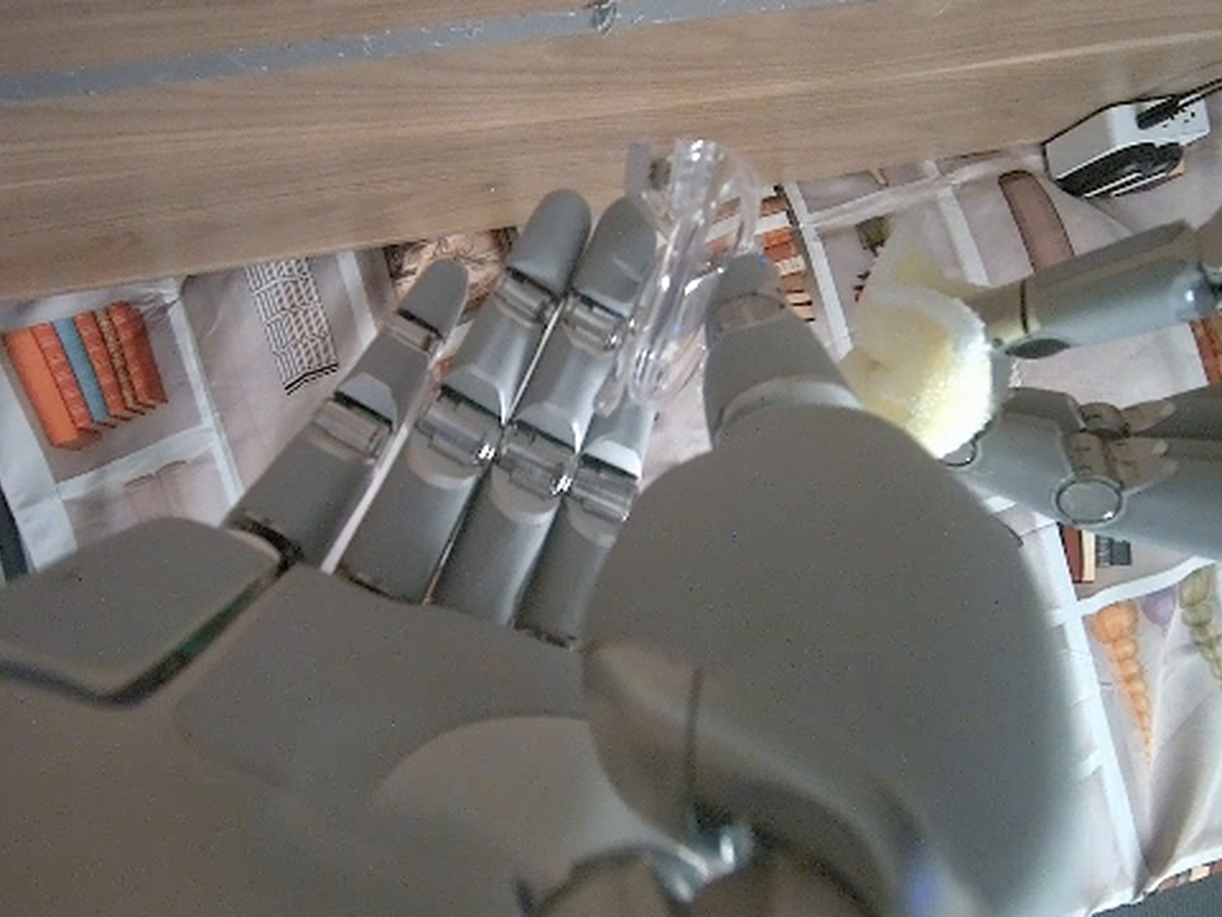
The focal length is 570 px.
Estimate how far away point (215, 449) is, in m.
0.58
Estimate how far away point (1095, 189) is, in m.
0.70
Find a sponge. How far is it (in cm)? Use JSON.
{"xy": [917, 365], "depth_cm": 15.0}
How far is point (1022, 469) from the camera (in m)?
0.17
